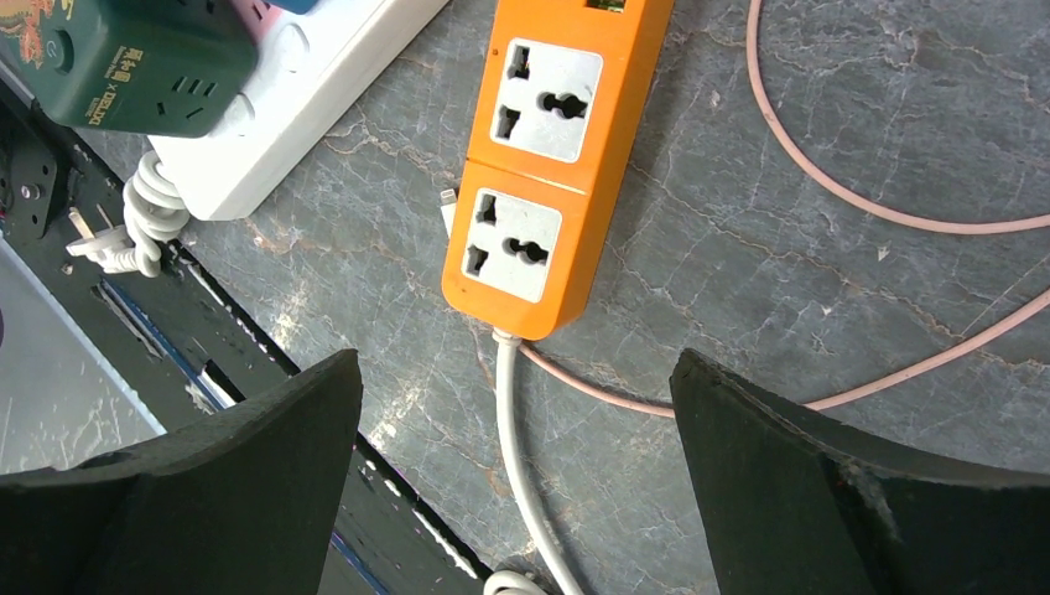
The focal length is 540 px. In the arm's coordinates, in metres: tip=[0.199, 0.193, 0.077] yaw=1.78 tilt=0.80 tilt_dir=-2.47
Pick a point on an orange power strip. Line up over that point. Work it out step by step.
Orange power strip: at (573, 50)
Going straight down, the gripper lands at: (574, 322)
Gap right in the image ≈ 0.002 m
Gap up in the image ≈ 0.090 m
Image right, in the arm's axes = (cos(yaw), sin(yaw)) = (cos(1.78), sin(1.78)) = (-0.208, 0.978)
Image up, in the arm's axes = (-sin(yaw), cos(yaw)) = (-0.978, -0.208)
Move = gap right × image right + gap up × image up = 0.002 × (-0.208, 0.978) + 0.090 × (-0.978, -0.208) = (-0.088, -0.017) m
Goal = tip + move = (0.199, 0.193) + (-0.088, -0.017) = (0.111, 0.176) m
Length of the move = √((-0.088)² + (-0.017)²) = 0.090 m
Lined up before moving (within 0.02 m)? 0.090 ≥ 0.02, so no
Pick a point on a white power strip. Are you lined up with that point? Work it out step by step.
White power strip: at (329, 48)
Going straight down, the gripper lands at: (574, 322)
Gap right in the image ≈ -0.099 m
Gap up in the image ≈ 0.101 m
Image right, in the arm's axes = (cos(yaw), sin(yaw)) = (cos(1.78), sin(1.78)) = (-0.208, 0.978)
Image up, in the arm's axes = (-sin(yaw), cos(yaw)) = (-0.978, -0.208)
Move = gap right × image right + gap up × image up = -0.099 × (-0.208, 0.978) + 0.101 × (-0.978, -0.208) = (-0.078, -0.118) m
Goal = tip + move = (0.199, 0.193) + (-0.078, -0.118) = (0.121, 0.075) m
Length of the move = √((-0.078)² + (-0.118)²) = 0.141 m
Lined up (within 0.02 m)? 0.141 ≥ 0.02, so no
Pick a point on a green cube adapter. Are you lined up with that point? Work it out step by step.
Green cube adapter: at (133, 65)
Going straight down, the gripper lands at: (574, 322)
Gap right in the image ≈ -0.144 m
Gap up in the image ≈ 0.090 m
Image right, in the arm's axes = (cos(yaw), sin(yaw)) = (cos(1.78), sin(1.78)) = (-0.208, 0.978)
Image up, in the arm's axes = (-sin(yaw), cos(yaw)) = (-0.978, -0.208)
Move = gap right × image right + gap up × image up = -0.144 × (-0.208, 0.978) + 0.090 × (-0.978, -0.208) = (-0.058, -0.160) m
Goal = tip + move = (0.199, 0.193) + (-0.058, -0.160) = (0.141, 0.033) m
Length of the move = √((-0.058)² + (-0.160)²) = 0.170 m
Lined up (within 0.02 m)? 0.170 ≥ 0.02, so no
